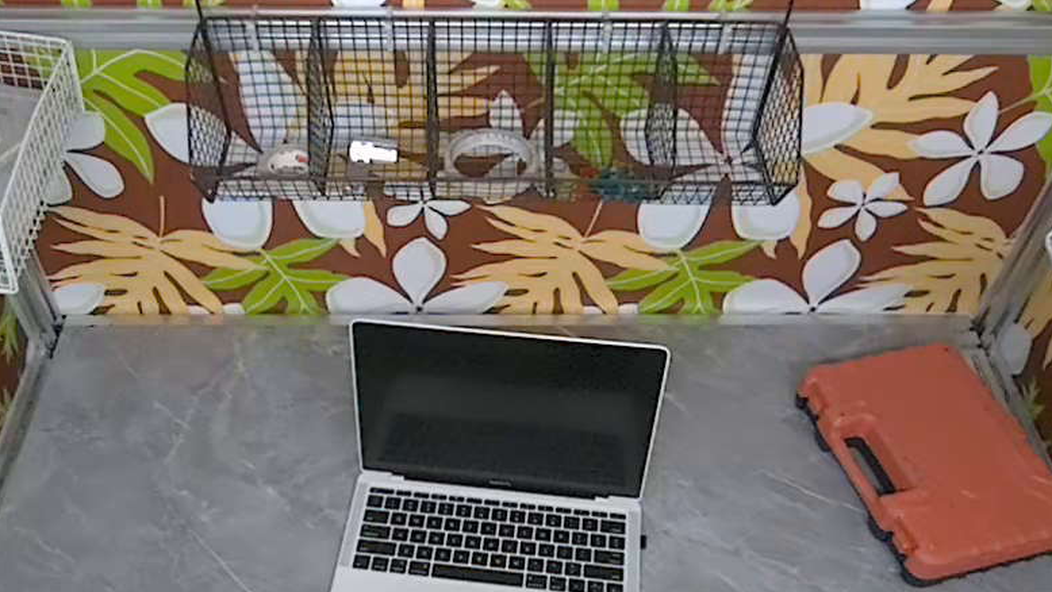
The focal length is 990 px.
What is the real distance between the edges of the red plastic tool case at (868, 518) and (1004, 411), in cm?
21.7
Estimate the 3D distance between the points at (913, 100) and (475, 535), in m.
0.637
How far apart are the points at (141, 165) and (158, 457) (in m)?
0.322
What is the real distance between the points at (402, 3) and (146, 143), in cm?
32.6
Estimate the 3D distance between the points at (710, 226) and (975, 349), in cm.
38.4
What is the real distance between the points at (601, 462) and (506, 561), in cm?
16.4
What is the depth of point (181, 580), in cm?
100.8
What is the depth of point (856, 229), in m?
1.157
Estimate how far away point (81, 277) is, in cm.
122.6
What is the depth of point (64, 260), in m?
1.189
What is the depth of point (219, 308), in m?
1.262
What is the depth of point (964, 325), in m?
1.249
